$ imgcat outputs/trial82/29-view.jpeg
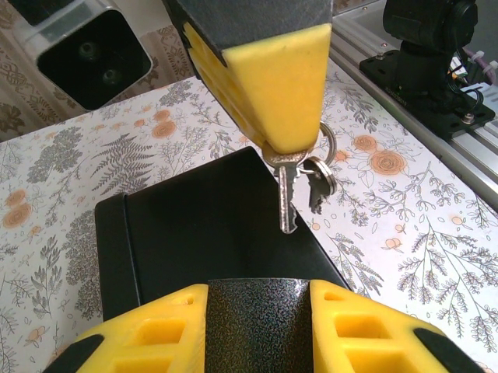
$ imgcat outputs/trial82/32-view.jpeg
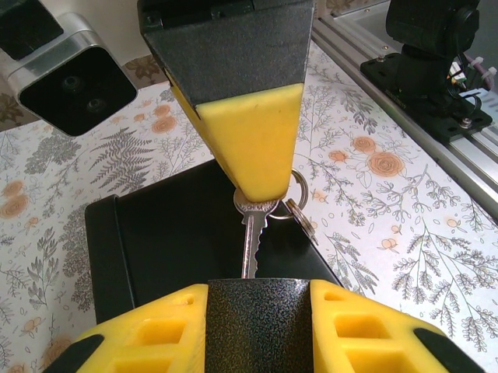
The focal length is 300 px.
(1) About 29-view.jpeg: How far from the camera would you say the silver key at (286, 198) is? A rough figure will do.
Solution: Approximately 10 centimetres.
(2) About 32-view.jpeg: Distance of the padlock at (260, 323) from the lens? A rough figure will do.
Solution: Approximately 8 centimetres.
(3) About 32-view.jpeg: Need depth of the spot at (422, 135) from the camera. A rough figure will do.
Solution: Approximately 38 centimetres.
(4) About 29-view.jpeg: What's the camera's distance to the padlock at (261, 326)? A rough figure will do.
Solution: Approximately 8 centimetres.
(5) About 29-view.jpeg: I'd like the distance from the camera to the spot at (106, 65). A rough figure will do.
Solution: Approximately 14 centimetres.
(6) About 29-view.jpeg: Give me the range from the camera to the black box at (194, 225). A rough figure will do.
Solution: Approximately 14 centimetres.
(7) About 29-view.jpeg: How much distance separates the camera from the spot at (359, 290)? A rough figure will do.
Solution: Approximately 27 centimetres.
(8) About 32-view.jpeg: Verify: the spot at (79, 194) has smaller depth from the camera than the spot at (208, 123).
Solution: No.
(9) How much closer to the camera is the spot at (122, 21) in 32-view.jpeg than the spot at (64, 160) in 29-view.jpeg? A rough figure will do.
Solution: 35 centimetres.
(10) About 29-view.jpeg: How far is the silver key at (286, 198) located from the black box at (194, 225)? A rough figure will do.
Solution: Approximately 6 centimetres.
